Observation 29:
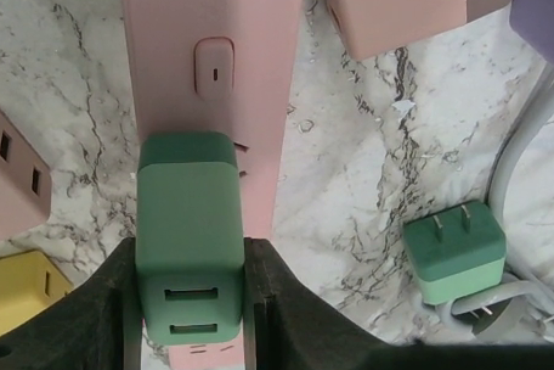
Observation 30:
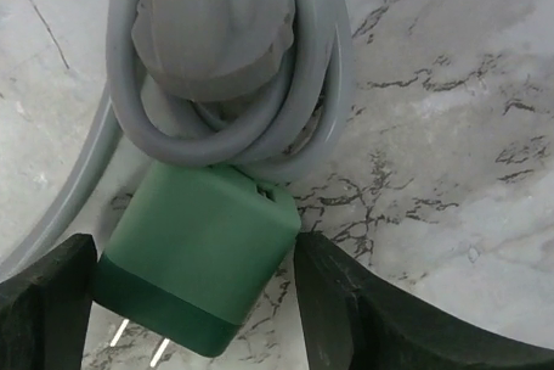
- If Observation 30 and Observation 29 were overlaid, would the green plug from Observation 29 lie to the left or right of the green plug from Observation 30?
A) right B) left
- A
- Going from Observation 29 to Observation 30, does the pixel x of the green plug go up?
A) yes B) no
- B
